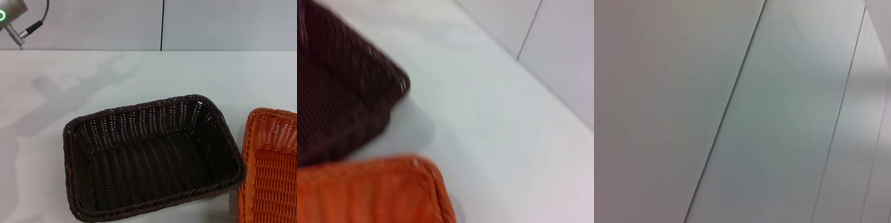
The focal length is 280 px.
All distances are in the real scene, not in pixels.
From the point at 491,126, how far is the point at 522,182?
8.6 cm

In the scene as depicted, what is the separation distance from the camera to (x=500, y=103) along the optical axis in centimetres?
41.1

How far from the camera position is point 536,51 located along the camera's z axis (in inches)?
17.00

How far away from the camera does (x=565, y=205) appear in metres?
0.311

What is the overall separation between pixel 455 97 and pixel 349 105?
144 mm

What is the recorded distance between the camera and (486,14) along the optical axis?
504 millimetres

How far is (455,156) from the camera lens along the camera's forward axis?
1.118ft

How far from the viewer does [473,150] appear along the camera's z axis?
1.152 feet

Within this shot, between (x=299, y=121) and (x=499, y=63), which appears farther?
(x=499, y=63)

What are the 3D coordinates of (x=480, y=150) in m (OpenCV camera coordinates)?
(0.039, 0.048, 0.353)

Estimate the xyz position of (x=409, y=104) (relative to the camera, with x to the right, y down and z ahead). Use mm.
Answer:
(-54, -11, 384)

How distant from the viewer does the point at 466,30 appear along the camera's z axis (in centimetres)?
51.8

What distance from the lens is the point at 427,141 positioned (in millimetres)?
348

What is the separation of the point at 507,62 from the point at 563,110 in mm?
123

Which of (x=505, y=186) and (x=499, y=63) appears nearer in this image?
(x=505, y=186)

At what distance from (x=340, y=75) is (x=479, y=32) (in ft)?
0.870

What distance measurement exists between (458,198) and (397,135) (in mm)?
107

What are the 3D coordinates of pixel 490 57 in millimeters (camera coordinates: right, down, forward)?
(71, -94, 478)

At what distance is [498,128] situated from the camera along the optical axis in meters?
0.380

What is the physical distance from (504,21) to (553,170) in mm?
258
